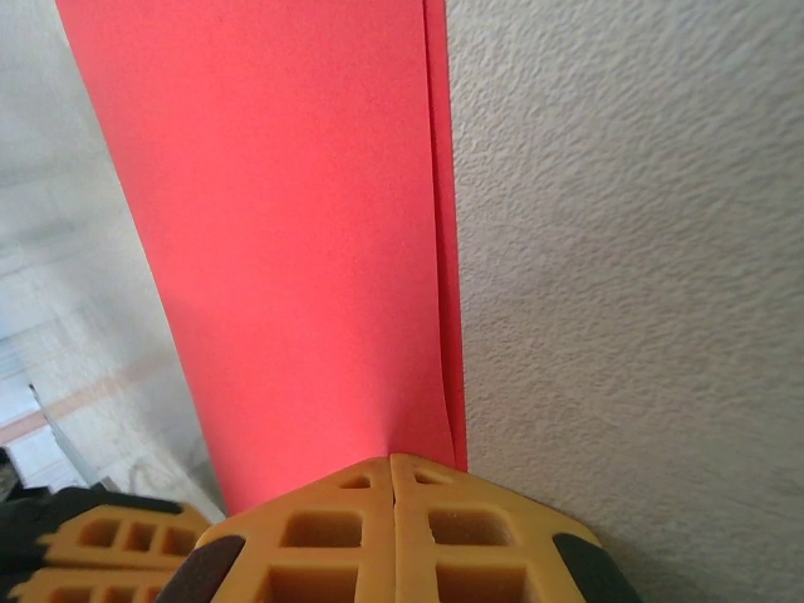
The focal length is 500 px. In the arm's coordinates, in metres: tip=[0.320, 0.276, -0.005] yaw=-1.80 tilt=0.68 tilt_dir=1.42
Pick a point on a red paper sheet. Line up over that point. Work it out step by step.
Red paper sheet: pixel (278, 128)
Spot straight below the gripper: (402, 476)
Gap right in the image ≈ -0.024 m
Gap up in the image ≈ 0.061 m
Image right, in the arm's axes = (cos(yaw), sin(yaw)) = (cos(-1.80), sin(-1.80)) = (-0.227, -0.974)
Image up, in the arm's axes = (-sin(yaw), cos(yaw)) = (0.974, -0.227)
Move = gap right · image right + gap up · image up = -0.024 · (-0.227, -0.974) + 0.061 · (0.974, -0.227) = (0.065, 0.010) m
Goal = tip + move = (0.320, 0.276) + (0.065, 0.010) = (0.385, 0.286) m
Distance to move = √(0.065² + 0.010²) = 0.066 m
Lined up to begin with (within 0.02 m)? 0.066 ≥ 0.02, so no
